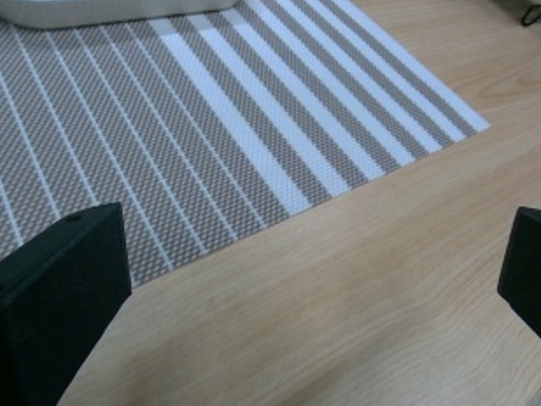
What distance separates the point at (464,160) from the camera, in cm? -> 20 centimetres.
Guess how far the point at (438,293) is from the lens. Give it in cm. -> The camera is 15 centimetres from the point at (438,293).
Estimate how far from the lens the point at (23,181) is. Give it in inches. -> I'd estimate 5 inches.
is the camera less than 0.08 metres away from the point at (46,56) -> no
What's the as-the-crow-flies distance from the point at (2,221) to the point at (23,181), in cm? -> I'd say 2 centimetres.
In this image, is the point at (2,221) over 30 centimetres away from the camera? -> no
